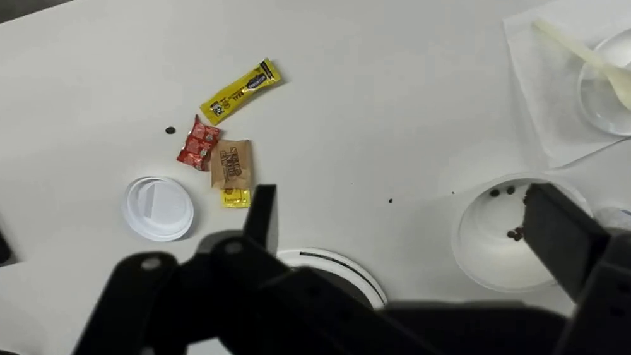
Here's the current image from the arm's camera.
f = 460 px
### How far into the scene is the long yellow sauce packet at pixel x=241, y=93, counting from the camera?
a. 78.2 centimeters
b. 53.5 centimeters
b. 53.5 centimeters

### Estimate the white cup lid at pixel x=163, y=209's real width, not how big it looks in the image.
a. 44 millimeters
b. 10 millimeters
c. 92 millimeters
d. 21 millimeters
c. 92 millimeters

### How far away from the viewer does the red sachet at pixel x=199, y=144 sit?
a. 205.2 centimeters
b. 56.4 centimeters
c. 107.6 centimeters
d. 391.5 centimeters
b. 56.4 centimeters

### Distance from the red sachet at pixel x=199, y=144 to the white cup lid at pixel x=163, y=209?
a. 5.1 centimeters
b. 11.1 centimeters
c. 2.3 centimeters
b. 11.1 centimeters

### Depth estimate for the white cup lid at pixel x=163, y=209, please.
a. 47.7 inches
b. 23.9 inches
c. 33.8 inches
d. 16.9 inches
b. 23.9 inches

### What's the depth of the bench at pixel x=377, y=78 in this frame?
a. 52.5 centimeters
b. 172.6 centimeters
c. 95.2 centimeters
a. 52.5 centimeters

